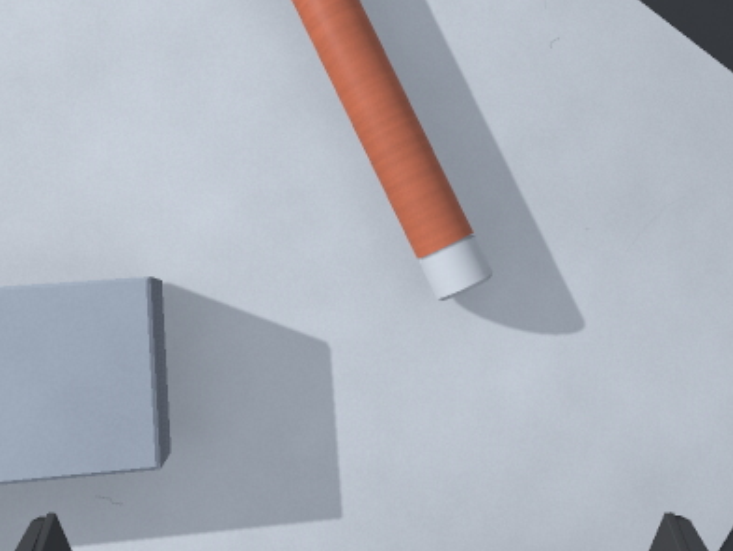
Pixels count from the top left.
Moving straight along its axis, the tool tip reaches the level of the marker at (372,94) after 9.8 cm.
